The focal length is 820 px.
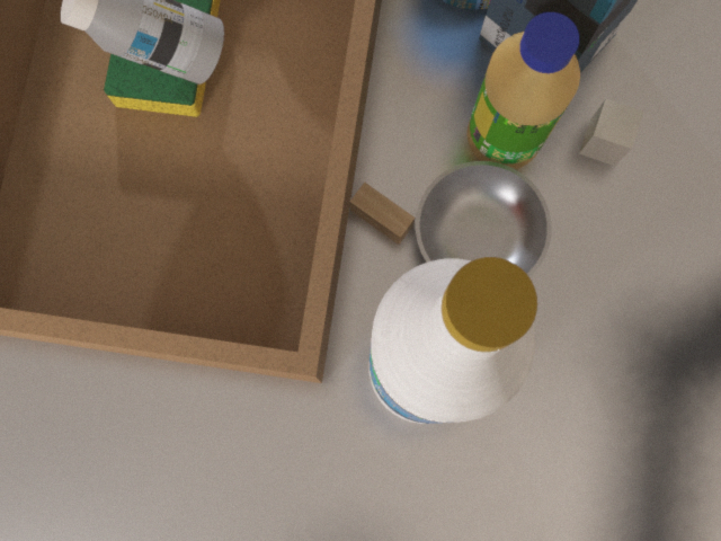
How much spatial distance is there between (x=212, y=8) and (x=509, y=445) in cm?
37.0

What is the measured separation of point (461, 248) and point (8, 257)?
1.040 ft

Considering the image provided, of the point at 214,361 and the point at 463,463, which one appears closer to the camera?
the point at 214,361

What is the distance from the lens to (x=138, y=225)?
58.1 centimetres

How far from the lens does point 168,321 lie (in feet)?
1.866

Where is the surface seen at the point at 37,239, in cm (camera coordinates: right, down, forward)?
(-22.7, -2.2, 58.0)

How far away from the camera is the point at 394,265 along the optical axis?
1.898 ft

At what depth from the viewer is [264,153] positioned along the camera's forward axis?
0.591 metres

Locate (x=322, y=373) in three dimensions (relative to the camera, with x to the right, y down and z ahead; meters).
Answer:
(-0.025, 0.069, 0.554)

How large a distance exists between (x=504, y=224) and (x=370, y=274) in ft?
0.330

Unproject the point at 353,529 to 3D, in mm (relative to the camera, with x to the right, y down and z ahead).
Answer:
(-5, 171, 546)

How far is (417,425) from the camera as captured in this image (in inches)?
21.97

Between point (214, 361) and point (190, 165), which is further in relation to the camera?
point (190, 165)

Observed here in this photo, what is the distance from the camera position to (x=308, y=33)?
1.996 feet

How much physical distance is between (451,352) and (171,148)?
34.9 cm

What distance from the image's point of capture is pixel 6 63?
568 millimetres

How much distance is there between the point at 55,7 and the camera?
2.010 feet

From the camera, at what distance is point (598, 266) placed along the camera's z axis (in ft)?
1.897

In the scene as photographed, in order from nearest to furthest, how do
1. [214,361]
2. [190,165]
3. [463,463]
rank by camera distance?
1. [214,361]
2. [463,463]
3. [190,165]

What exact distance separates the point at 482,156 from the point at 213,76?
8.03 inches

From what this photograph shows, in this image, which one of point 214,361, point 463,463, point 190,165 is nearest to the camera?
point 214,361

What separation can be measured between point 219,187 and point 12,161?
0.150 metres
